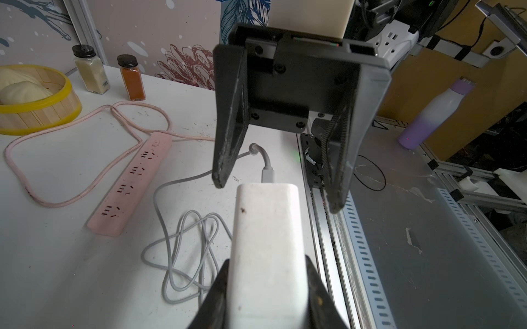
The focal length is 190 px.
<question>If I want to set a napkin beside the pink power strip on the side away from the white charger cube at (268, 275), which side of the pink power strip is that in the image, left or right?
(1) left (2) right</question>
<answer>(1) left</answer>
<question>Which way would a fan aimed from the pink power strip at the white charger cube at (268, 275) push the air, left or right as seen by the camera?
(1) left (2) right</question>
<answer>(2) right</answer>
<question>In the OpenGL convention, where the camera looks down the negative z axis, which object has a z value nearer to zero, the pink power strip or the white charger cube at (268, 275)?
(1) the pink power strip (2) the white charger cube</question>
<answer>(2) the white charger cube</answer>
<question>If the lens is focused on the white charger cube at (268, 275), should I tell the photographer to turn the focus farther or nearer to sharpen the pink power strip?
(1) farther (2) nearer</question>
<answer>(1) farther</answer>
